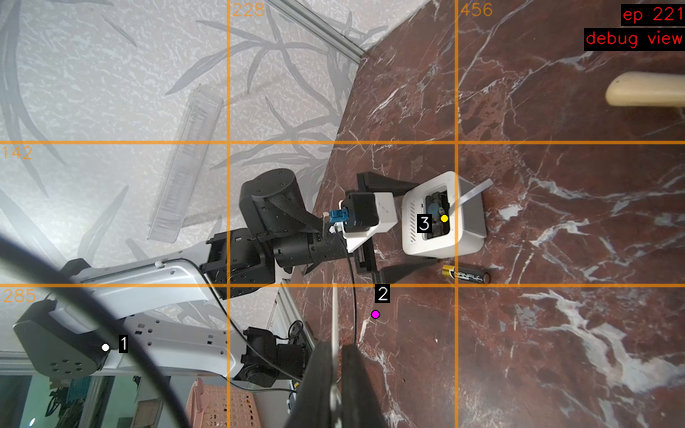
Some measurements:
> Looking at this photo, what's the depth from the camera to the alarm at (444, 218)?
27.8 centimetres from the camera.
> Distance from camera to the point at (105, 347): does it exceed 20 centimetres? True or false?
true
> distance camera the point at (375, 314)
It's 38.7 centimetres away.
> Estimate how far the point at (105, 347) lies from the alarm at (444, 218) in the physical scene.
roughly 46.1 centimetres
